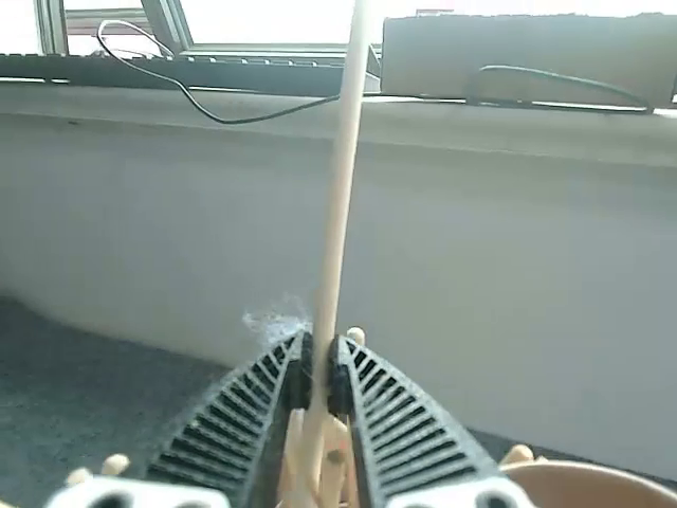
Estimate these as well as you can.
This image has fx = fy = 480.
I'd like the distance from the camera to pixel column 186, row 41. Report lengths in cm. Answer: 80.8 cm
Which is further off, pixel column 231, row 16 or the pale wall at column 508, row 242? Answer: Pixel column 231, row 16
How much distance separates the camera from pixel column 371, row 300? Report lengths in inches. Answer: 16.3 in
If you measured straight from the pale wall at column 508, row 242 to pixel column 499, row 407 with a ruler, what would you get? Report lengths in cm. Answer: 14.5 cm
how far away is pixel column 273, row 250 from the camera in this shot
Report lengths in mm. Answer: 432 mm
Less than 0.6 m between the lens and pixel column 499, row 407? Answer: Yep
